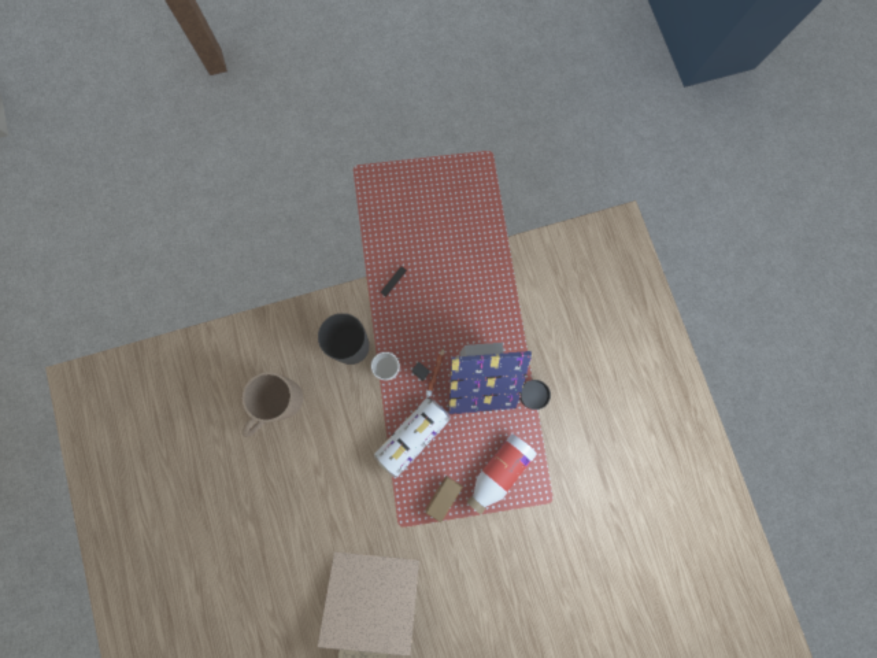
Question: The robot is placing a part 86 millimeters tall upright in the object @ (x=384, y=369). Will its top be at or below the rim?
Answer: no

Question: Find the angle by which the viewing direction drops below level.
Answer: 80 degrees

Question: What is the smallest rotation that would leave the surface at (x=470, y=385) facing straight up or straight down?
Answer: 64 degrees

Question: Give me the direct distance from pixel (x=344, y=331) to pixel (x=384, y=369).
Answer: 98 millimeters

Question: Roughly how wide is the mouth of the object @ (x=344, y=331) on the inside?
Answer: 70 millimeters

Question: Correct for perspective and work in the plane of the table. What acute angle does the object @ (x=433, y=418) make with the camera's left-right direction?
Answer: 47 degrees

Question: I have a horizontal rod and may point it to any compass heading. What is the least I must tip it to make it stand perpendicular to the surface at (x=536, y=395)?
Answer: 90 degrees

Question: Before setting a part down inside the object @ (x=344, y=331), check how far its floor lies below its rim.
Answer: 114 millimeters

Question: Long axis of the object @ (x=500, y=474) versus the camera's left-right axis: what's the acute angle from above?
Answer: 50 degrees

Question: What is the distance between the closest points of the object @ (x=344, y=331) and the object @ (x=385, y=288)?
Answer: 73 millimeters

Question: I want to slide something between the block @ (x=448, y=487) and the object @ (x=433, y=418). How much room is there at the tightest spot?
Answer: 59 millimeters

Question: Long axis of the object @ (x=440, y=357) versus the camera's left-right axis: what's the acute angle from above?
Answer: 72 degrees

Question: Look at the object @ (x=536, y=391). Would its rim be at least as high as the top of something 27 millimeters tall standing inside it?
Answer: no

